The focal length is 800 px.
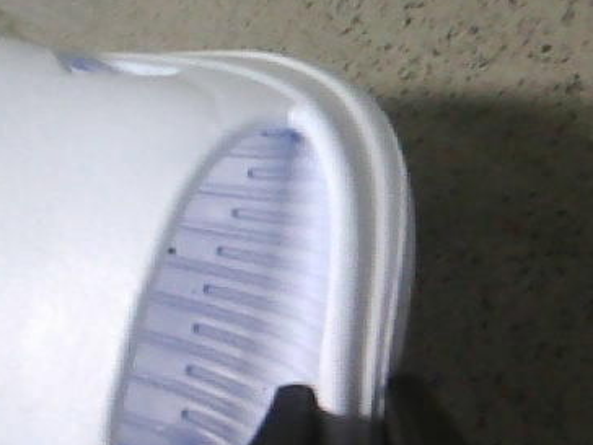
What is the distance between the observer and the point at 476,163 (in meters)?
0.23

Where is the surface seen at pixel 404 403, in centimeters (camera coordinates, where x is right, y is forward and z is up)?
(1.4, 10.2, -2.3)

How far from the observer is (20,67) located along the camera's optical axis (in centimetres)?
15.3

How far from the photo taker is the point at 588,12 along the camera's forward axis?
0.21m

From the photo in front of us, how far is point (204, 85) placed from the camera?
0.14m

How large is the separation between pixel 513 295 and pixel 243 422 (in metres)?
0.12

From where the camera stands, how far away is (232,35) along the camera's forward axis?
0.37 m

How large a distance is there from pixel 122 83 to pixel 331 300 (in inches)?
2.49

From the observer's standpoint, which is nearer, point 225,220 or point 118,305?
point 118,305

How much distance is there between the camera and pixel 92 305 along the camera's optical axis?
125 millimetres

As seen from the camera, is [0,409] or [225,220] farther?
[225,220]

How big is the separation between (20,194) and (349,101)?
0.06 meters

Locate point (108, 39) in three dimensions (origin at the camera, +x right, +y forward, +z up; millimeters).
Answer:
(-110, 480, 107)

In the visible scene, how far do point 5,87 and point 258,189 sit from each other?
0.05m

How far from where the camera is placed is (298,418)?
0.332ft

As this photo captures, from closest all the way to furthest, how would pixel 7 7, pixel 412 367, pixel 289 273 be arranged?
1. pixel 289 273
2. pixel 412 367
3. pixel 7 7

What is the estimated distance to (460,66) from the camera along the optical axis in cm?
24.4

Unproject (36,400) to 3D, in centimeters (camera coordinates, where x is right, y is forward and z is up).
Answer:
(-4.0, 12.7, -2.8)

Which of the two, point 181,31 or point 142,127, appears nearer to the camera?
point 142,127

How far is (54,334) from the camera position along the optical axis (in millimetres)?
127

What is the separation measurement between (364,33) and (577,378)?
0.511 feet

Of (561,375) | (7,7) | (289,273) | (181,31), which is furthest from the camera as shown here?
(7,7)

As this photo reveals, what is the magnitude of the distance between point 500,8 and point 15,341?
6.86 inches
